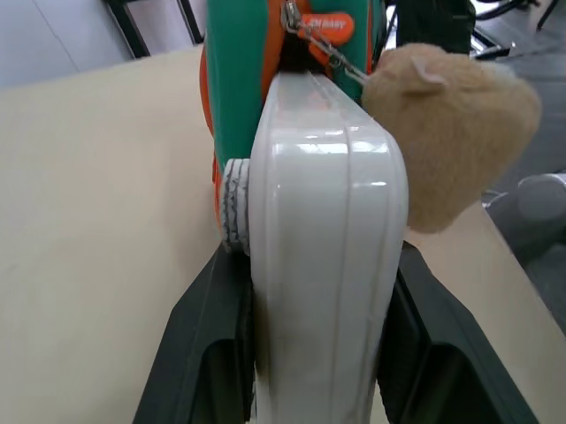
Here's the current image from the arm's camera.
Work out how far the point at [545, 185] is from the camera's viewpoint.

~490 millimetres.

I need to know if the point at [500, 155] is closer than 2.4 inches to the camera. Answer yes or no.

No.

